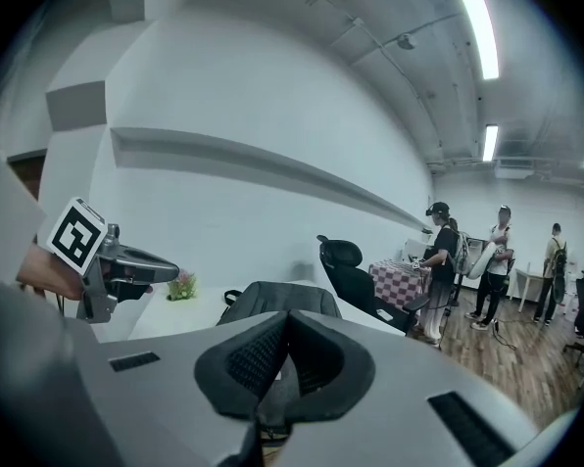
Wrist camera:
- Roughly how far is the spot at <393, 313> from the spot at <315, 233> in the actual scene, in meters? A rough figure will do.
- ~1.01 metres
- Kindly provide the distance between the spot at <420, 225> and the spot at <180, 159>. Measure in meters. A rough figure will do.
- Best guess: 4.06 metres.
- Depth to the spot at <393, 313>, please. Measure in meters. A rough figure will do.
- Approximately 1.06 metres.
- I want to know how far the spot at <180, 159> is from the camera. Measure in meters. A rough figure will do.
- Somewhere near 0.64 metres.
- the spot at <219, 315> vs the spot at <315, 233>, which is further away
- The spot at <315, 233> is the more distant one.
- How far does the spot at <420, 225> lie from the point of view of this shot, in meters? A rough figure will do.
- Estimated at 2.71 metres.
